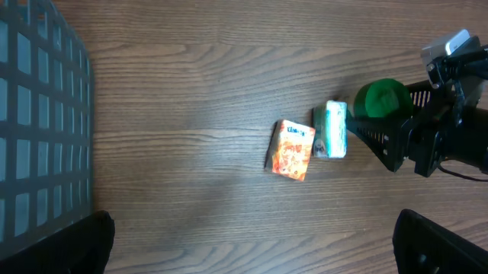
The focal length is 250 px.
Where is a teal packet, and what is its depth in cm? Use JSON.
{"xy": [329, 113], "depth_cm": 32.4}
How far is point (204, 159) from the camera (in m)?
0.345
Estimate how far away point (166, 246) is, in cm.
33.0
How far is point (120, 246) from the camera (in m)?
0.321
